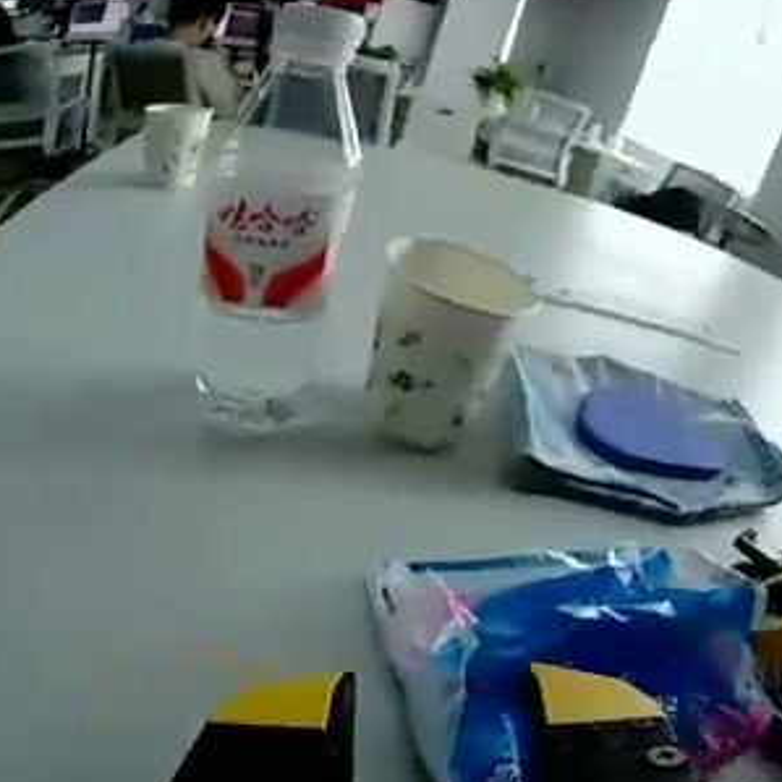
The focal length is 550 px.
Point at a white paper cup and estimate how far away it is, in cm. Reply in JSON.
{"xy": [453, 304], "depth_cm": 20.2}
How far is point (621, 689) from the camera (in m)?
0.099
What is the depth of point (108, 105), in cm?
161.4
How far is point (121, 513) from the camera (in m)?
0.183
